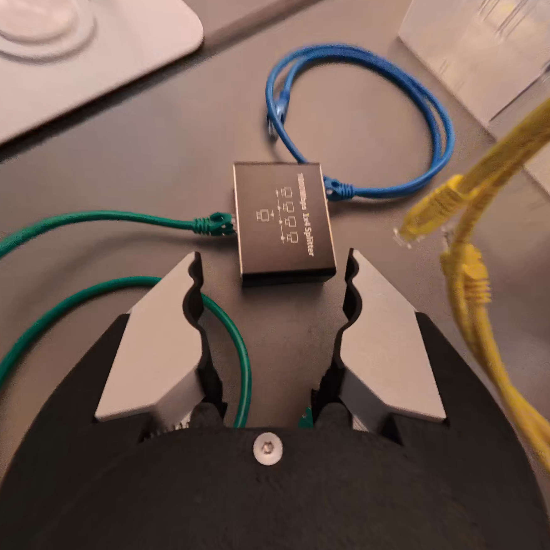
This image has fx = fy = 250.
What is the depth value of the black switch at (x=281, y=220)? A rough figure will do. approximately 17 centimetres
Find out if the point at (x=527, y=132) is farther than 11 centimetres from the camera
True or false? false
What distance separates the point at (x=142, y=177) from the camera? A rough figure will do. approximately 19 centimetres
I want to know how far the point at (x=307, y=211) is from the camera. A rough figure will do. approximately 17 centimetres
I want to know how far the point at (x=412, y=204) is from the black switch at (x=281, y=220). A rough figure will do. approximately 13 centimetres
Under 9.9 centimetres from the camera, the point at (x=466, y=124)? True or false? false
